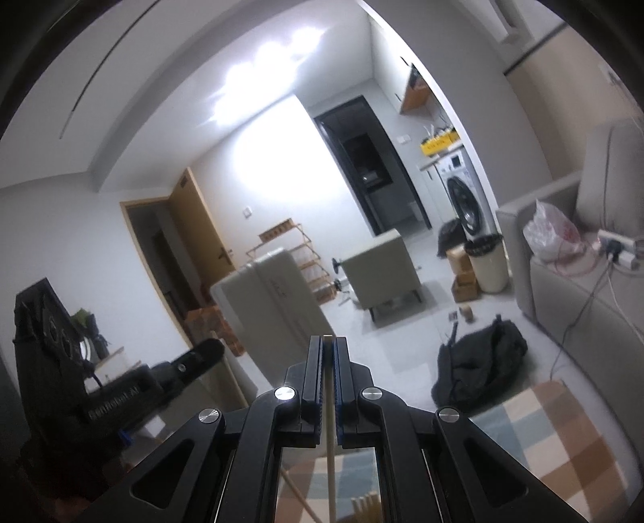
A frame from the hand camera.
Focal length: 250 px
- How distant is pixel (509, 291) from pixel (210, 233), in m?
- Looks like 2.654m.
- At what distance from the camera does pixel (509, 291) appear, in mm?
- The camera is 1086mm from pixel (509, 291).
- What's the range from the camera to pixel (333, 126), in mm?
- I'd estimate 2835mm.
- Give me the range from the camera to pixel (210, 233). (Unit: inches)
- Roughly 94.5in.
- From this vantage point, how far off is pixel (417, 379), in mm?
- Roughly 946mm.
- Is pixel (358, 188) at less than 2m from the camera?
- nope
